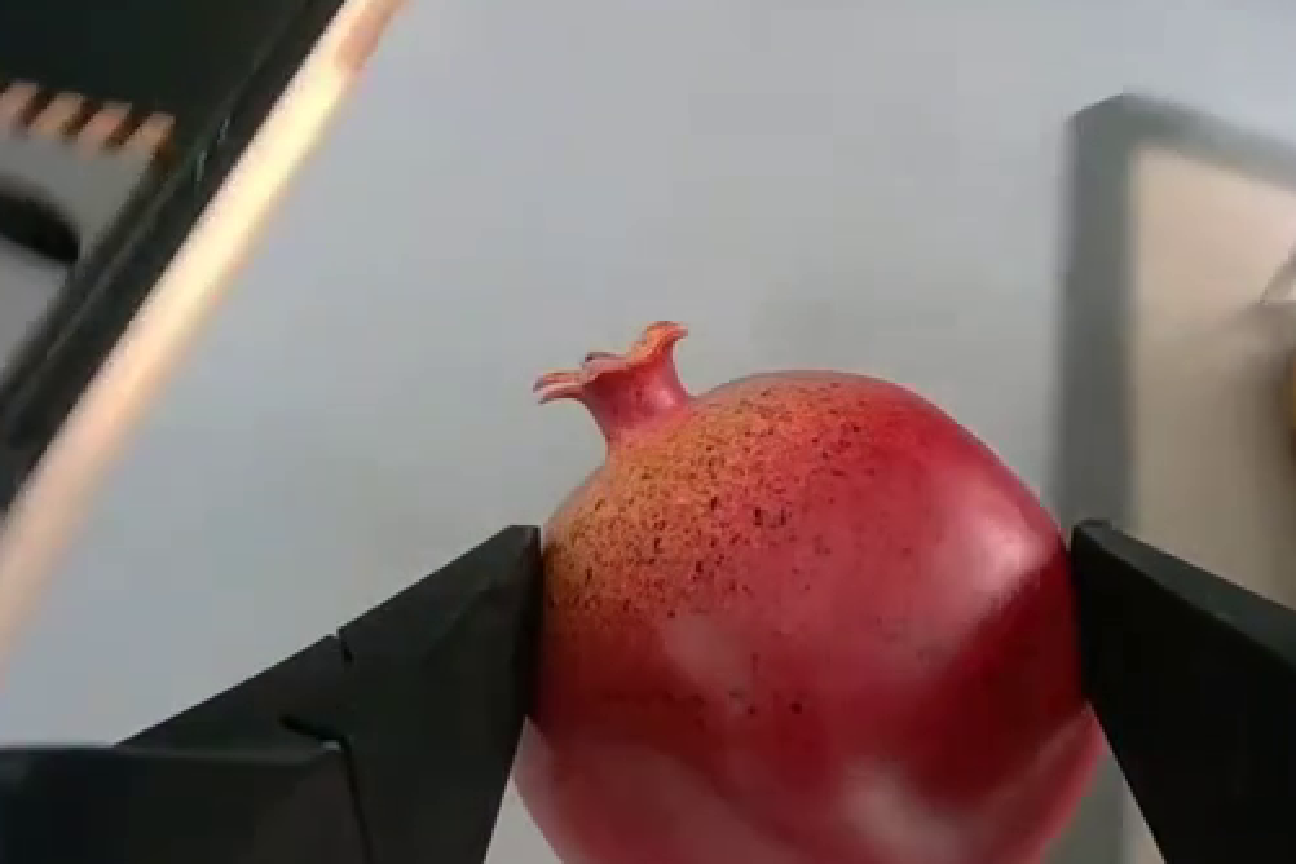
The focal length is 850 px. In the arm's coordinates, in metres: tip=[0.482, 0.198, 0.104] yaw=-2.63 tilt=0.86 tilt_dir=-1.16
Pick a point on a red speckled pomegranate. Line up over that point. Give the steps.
Red speckled pomegranate: pixel (803, 645)
Spot straight below the gripper: (822, 574)
Error right in the image ≈ -0.007 m
Error up in the image ≈ -0.014 m
Image right, in the arm's axes = (cos(yaw), sin(yaw)) = (cos(-2.63), sin(-2.63)) = (-0.872, -0.490)
Image up, in the arm's axes = (-sin(yaw), cos(yaw)) = (0.490, -0.872)
Move = error right × image right + error up × image up = -0.007 × (-0.872, -0.490) + (-0.014) × (0.490, -0.872) = (-0.001, 0.016) m
Goal = tip + move = (0.482, 0.198) + (-0.001, 0.016) = (0.481, 0.214) m
Distance to move = √((-0.001)² + 0.016²) = 0.016 m
Lined up already (within 0.02 m)? 0.016 < 0.02, so yes
